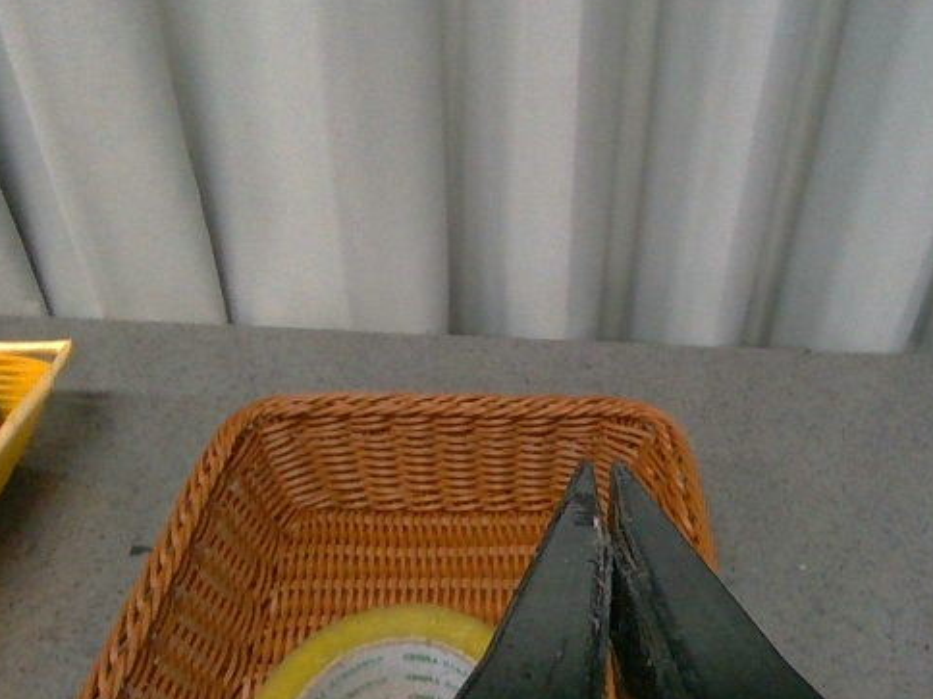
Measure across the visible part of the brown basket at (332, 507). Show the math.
Real span ≈ 26.4 cm
Edges: (110, 634), (658, 411)
Apparent span = √((658 - 110)² + (634 - 411)²) = 592 px
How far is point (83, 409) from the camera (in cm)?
50.7
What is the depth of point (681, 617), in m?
0.071
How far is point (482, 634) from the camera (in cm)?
30.3
